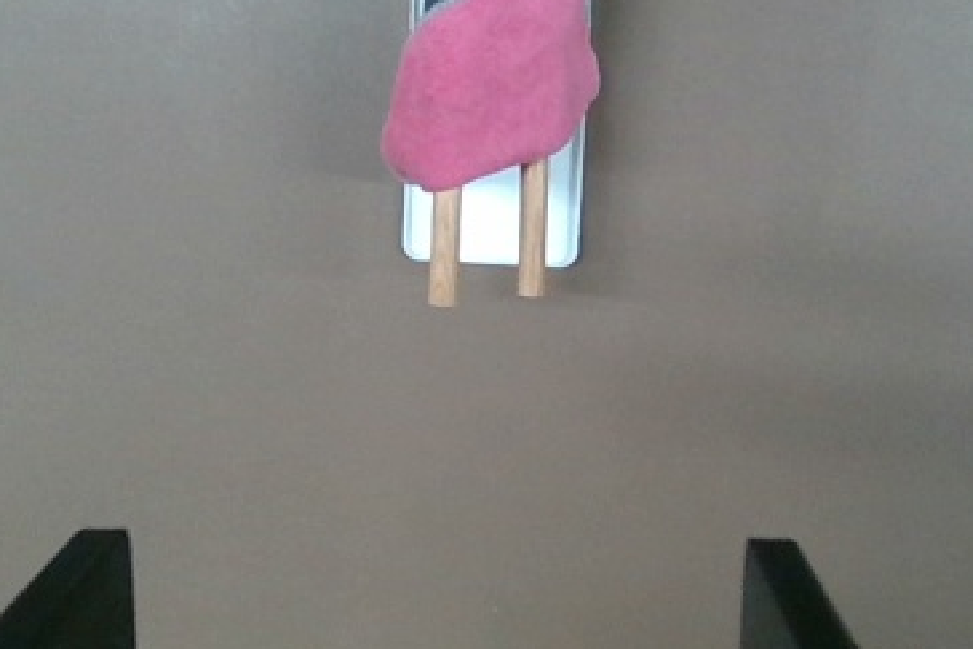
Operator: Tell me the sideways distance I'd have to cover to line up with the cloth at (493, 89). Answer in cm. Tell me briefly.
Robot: Close to 0.4 cm right.
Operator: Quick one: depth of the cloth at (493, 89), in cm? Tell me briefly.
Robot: It's about 49.7 cm away.
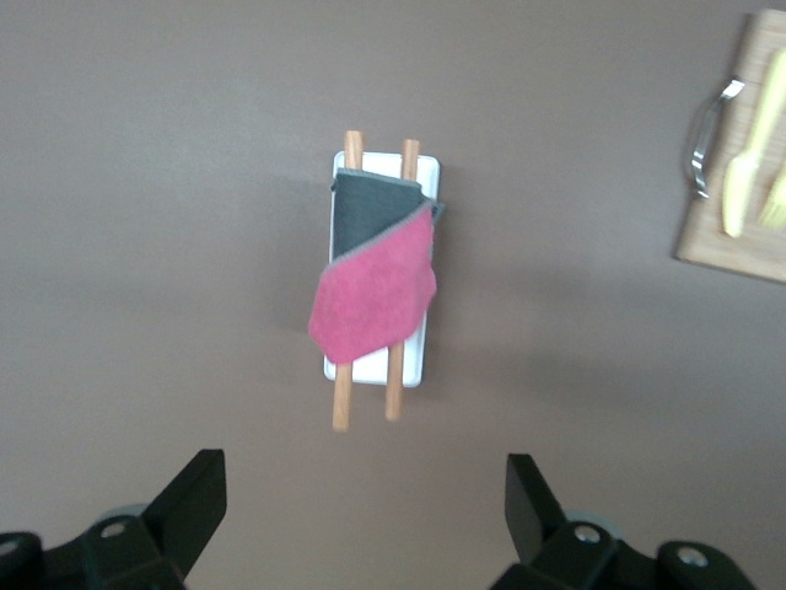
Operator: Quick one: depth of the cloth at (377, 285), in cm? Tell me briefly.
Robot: It's about 38.3 cm away.
